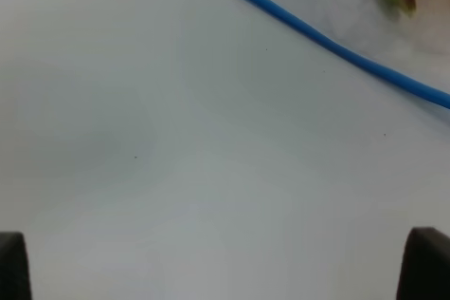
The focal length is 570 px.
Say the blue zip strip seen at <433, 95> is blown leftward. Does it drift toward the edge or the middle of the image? the middle
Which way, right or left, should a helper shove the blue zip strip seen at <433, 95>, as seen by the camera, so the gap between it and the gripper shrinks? left
